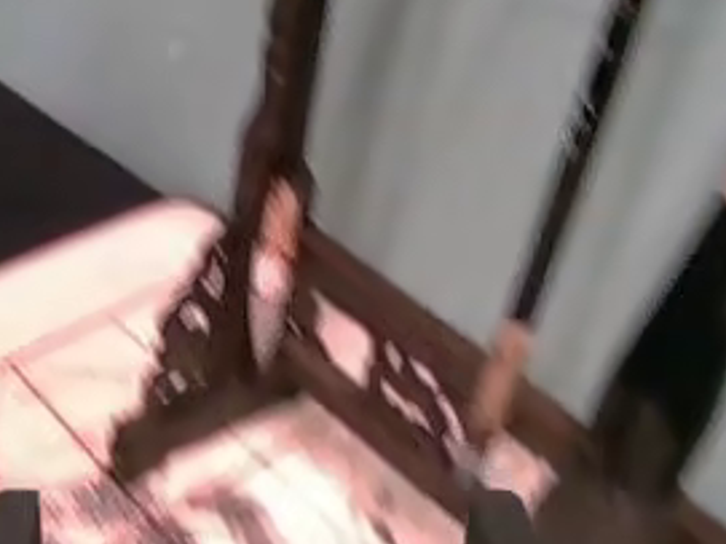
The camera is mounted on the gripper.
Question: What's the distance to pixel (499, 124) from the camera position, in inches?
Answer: Roughly 17.5 in

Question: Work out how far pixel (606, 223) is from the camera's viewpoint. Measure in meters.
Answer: Roughly 0.432 m

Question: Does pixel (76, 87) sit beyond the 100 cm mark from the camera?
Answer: No

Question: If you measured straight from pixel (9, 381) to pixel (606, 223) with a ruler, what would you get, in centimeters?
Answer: Roughly 25.1 cm

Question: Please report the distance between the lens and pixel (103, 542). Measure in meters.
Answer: Roughly 0.383 m

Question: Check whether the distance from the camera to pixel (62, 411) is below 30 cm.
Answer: No

